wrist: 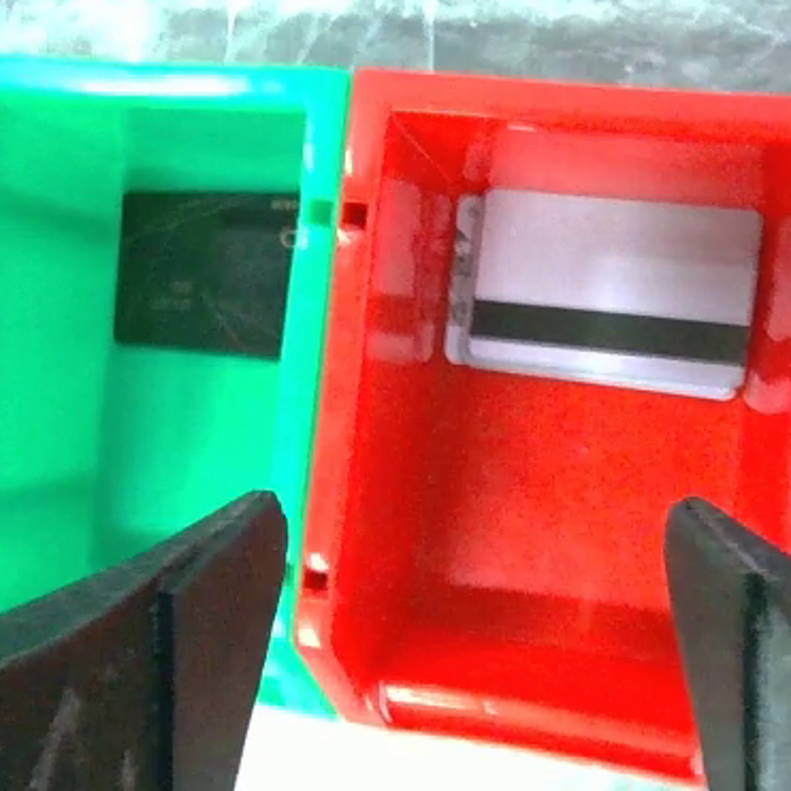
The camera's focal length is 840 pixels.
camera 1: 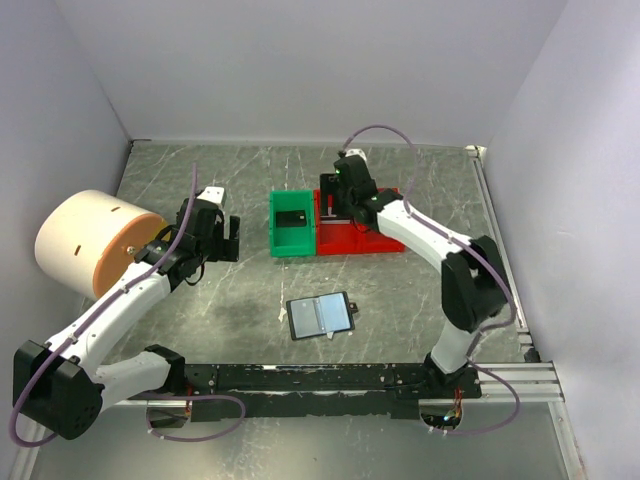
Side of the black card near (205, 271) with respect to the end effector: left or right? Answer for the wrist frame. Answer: Left
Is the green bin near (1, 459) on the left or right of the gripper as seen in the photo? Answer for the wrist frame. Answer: Left
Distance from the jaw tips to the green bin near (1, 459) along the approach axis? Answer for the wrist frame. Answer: 2.6 inches
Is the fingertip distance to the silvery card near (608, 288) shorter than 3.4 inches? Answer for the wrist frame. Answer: No
